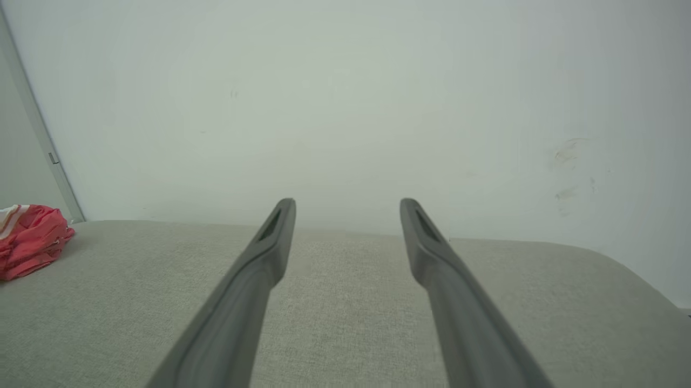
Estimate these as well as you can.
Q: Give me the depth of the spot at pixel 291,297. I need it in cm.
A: 32.2 centimeters.
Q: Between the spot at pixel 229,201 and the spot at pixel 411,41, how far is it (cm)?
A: 60.3 centimeters.
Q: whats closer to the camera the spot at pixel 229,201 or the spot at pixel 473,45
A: The spot at pixel 473,45.
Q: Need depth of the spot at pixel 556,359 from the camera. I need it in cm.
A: 23.7 centimeters.
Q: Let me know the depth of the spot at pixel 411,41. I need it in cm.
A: 53.4 centimeters.
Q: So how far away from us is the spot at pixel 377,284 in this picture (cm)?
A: 34.2 centimeters.
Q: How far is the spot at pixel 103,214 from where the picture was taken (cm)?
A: 84.6 centimeters.
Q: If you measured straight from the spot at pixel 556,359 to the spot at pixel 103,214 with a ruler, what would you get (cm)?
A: 117.2 centimeters.
